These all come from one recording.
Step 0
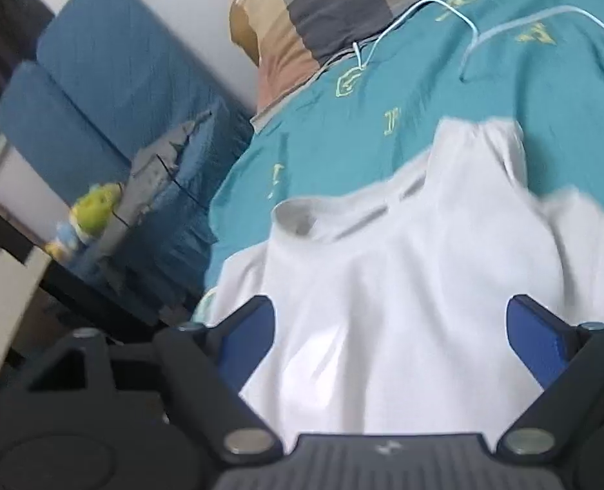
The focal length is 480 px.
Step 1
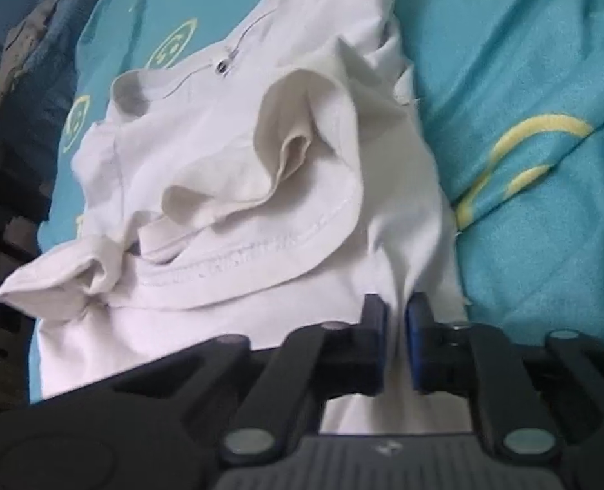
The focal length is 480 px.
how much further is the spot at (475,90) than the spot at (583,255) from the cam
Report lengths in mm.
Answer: 65 millimetres
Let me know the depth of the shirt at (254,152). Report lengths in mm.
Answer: 169 millimetres
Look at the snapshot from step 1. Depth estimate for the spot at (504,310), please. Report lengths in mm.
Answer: 166 millimetres
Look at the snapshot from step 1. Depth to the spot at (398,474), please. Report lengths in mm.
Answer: 54 millimetres
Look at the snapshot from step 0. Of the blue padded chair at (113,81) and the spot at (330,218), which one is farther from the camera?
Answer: The blue padded chair at (113,81)
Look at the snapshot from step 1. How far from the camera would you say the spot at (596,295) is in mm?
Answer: 143 millimetres
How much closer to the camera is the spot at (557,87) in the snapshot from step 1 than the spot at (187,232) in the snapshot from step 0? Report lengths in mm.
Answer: 876 millimetres
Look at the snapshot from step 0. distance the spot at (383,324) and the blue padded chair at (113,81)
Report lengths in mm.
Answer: 1183 millimetres
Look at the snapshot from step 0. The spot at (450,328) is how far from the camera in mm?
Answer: 274 millimetres
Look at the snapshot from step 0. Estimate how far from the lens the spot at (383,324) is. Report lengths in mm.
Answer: 322 millimetres
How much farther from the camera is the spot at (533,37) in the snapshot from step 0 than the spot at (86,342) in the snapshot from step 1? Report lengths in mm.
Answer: 221 millimetres
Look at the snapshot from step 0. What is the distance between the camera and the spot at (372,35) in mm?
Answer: 728 millimetres
